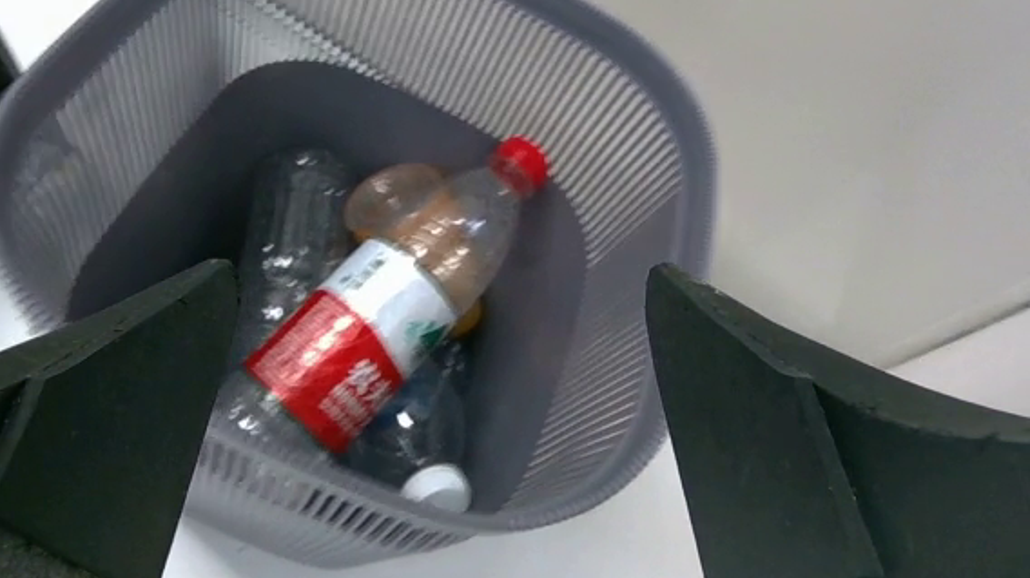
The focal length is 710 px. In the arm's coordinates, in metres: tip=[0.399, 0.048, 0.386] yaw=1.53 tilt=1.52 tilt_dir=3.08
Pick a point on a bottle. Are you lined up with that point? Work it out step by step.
Bottle: pixel (367, 328)
Where the gripper would land if lowered straight down: (282, 531)
Offset right in the picture ≈ 0.016 m
Offset up in the picture ≈ 0.072 m
Picture right, in the arm's axes = (cos(yaw), sin(yaw)) = (cos(1.53), sin(1.53)) = (0.041, 0.999)
Picture up, in the arm's axes = (-sin(yaw), cos(yaw)) = (-0.999, 0.041)
Move = offset right × picture right + offset up × picture up = 0.016 × (0.041, 0.999) + 0.072 × (-0.999, 0.041) = (-0.071, 0.019) m
Goal = tip + move = (0.399, 0.048) + (-0.071, 0.019) = (0.328, 0.067) m
Length of the move = √((-0.071)² + 0.019²) = 0.073 m
Lined up (within 0.02 m)? 0.073 ≥ 0.02, so no
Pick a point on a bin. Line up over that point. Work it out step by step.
Bin: pixel (310, 19)
Where the gripper would land if lowered straight down: (282, 531)
Offset right in the picture ≈ -0.037 m, ignoring height (the point only appears right of the landing spot because of the viewpoint)
Offset up in the picture ≈ 0.219 m
Picture right, in the arm's axes = (cos(yaw), sin(yaw)) = (cos(1.53), sin(1.53)) = (0.041, 0.999)
Picture up, in the arm's axes = (-sin(yaw), cos(yaw)) = (-0.999, 0.041)
Move = offset right × picture right + offset up × picture up = -0.037 × (0.041, 0.999) + 0.219 × (-0.999, 0.041) = (-0.220, -0.028) m
Goal = tip + move = (0.399, 0.048) + (-0.220, -0.028) = (0.179, 0.020) m
Length of the move = √((-0.220)² + (-0.028)²) = 0.222 m
Lined up already (within 0.02 m)? 0.222 ≥ 0.02, so no
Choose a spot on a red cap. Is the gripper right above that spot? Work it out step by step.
Red cap: pixel (519, 154)
Where the gripper would land if lowered straight down: (282, 531)
Offset right in the picture ≈ 0.087 m
Offset up in the picture ≈ 0.177 m
Picture right, in the arm's axes = (cos(yaw), sin(yaw)) = (cos(1.53), sin(1.53)) = (0.041, 0.999)
Picture up, in the arm's axes = (-sin(yaw), cos(yaw)) = (-0.999, 0.041)
Move = offset right × picture right + offset up × picture up = 0.087 × (0.041, 0.999) + 0.177 × (-0.999, 0.041) = (-0.173, 0.094) m
Goal = tip + move = (0.399, 0.048) + (-0.173, 0.094) = (0.226, 0.142) m
Length of the move = √((-0.173)² + 0.094²) = 0.197 m
Lined up (within 0.02 m)? 0.197 ≥ 0.02, so no
